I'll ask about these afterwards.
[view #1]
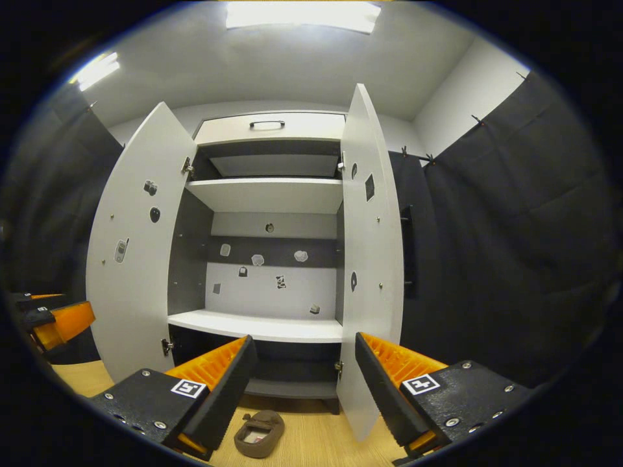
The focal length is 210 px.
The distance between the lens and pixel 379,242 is 27.5 centimeters.
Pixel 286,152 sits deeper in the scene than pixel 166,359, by 26.9 centimeters.
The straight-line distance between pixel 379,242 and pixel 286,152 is 50.1 centimeters.
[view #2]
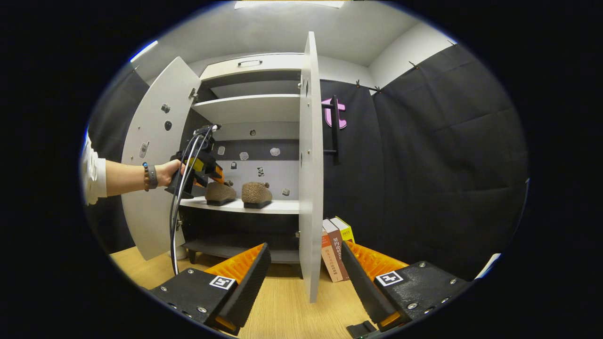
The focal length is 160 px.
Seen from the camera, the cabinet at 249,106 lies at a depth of 53.2 centimeters.
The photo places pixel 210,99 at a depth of 57.4 centimeters.
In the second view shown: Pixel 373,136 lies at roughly 91.5 centimeters from the camera.
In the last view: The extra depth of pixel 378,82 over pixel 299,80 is 94.3 centimeters.
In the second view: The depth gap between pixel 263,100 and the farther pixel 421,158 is 14.5 centimeters.
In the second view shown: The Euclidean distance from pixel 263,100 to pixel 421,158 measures 85.0 centimeters.
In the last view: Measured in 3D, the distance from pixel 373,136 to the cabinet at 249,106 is 80.1 centimeters.
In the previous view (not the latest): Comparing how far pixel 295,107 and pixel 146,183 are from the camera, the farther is pixel 295,107.
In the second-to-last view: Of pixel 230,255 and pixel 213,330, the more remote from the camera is pixel 230,255.
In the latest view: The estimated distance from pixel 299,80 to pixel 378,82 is 168.5 centimeters.
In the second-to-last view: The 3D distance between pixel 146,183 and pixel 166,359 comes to 51.9 centimeters.
